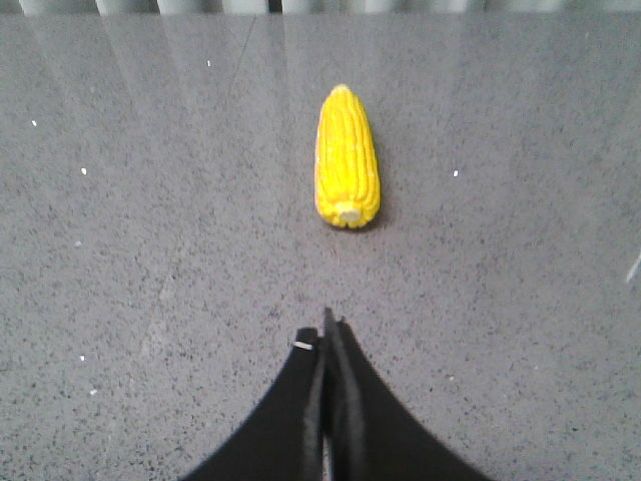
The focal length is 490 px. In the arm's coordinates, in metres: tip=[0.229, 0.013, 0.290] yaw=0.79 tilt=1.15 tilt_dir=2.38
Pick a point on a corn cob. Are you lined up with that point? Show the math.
Corn cob: at (348, 156)
Where the gripper would land if it went straight down: below the picture
Offset right in the picture ≈ 0.013 m
Offset up in the picture ≈ 0.254 m
Picture right, in the arm's axes = (cos(yaw), sin(yaw)) = (cos(0.79), sin(0.79)) = (0.704, 0.710)
Picture up, in the arm's axes = (-sin(yaw), cos(yaw)) = (-0.710, 0.704)
Move = offset right × picture right + offset up × picture up = 0.013 × (0.704, 0.710) + 0.254 × (-0.710, 0.704) = (-0.171, 0.188) m
New position = tip + move = (0.229, 0.013) + (-0.171, 0.188) = (0.058, 0.201) m
Distance to move = √((-0.171)² + 0.188²) = 0.254 m
Lined up (within 0.02 m)? 0.254 ≥ 0.02, so no
